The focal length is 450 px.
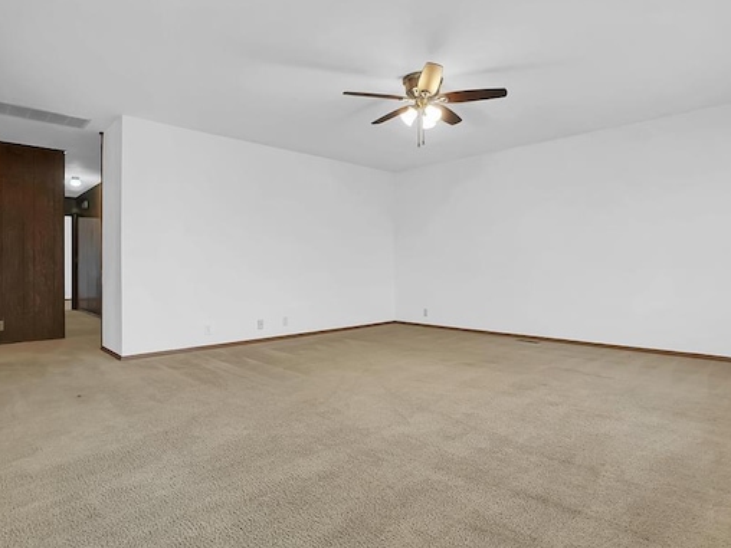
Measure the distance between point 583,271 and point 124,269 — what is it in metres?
5.27

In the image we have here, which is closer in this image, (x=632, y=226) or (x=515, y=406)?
(x=515, y=406)

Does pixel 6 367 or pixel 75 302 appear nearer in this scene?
pixel 6 367

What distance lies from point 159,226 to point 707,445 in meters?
5.24

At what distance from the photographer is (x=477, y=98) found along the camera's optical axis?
3392 millimetres

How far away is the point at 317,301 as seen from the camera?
667 centimetres

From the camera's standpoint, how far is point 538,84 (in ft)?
12.5

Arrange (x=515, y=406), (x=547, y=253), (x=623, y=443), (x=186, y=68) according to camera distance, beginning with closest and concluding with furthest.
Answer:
(x=623, y=443) < (x=515, y=406) < (x=186, y=68) < (x=547, y=253)

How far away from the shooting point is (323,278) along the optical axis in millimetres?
6756

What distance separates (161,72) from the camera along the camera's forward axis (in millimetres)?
3805

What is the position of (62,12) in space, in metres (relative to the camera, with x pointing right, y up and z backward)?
(-1.90, 1.66, -2.94)

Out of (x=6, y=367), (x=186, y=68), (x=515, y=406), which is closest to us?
(x=515, y=406)

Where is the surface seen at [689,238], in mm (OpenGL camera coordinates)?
(3456, 383, -4493)

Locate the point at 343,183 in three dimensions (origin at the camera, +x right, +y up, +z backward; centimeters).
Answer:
(-33, 143, -702)

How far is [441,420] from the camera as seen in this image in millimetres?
2831

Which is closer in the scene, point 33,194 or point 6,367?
point 6,367

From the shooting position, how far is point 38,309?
6238 mm

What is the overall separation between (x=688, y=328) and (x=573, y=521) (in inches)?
154

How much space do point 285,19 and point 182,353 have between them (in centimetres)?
375

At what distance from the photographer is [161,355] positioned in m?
5.06

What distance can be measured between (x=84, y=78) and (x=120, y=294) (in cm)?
212

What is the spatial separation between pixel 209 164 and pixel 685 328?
5.74 meters

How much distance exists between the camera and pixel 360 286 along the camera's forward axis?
287 inches
